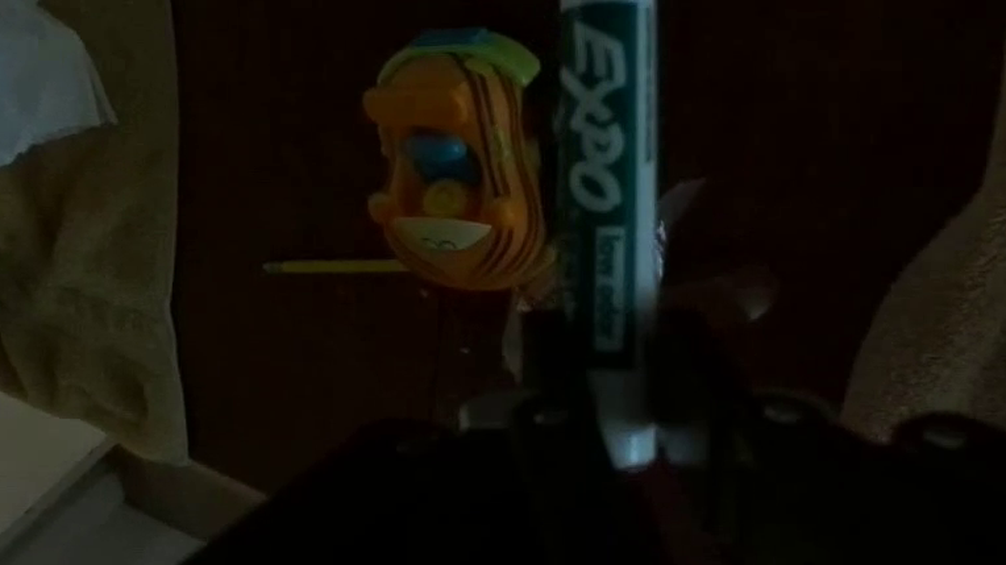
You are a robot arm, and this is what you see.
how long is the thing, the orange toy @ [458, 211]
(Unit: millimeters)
112 mm
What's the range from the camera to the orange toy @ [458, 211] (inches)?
16.2 in
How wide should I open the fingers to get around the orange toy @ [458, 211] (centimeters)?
6.2 cm
